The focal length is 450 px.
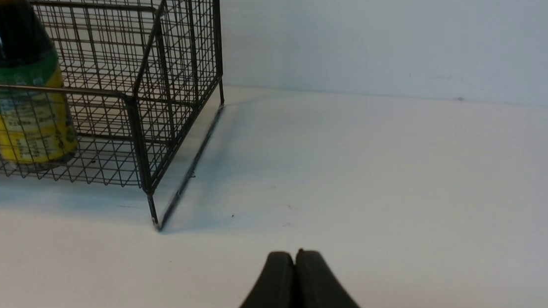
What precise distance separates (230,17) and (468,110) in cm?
32.1

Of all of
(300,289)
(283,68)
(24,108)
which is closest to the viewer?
(300,289)

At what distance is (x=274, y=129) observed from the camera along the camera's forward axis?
529 mm

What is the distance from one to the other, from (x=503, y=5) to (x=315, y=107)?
251 mm

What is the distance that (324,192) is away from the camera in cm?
42.0

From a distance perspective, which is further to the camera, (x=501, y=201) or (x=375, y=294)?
(x=501, y=201)

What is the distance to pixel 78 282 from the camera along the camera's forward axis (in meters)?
0.333

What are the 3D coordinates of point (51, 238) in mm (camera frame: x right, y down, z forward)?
(-185, 70, 375)

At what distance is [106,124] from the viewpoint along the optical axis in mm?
529

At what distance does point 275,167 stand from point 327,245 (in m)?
0.125

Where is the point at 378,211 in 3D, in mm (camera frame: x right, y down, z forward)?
(91, 51, 389)

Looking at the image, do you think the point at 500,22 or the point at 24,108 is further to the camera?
the point at 500,22

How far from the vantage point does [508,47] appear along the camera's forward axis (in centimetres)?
56.0

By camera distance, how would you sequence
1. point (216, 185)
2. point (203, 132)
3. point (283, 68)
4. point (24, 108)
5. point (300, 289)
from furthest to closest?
1. point (283, 68)
2. point (203, 132)
3. point (216, 185)
4. point (24, 108)
5. point (300, 289)

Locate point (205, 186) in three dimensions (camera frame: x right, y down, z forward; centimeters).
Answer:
(-6.7, 3.1, 43.5)

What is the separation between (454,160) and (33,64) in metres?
0.389

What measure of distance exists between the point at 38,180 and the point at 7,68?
0.467 feet

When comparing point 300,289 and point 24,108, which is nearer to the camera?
point 300,289

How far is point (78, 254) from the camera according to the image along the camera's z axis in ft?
1.175

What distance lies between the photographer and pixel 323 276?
3.88 inches

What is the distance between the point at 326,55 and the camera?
59.0 centimetres

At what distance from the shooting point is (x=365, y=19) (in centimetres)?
56.1

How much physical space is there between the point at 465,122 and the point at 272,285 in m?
0.493
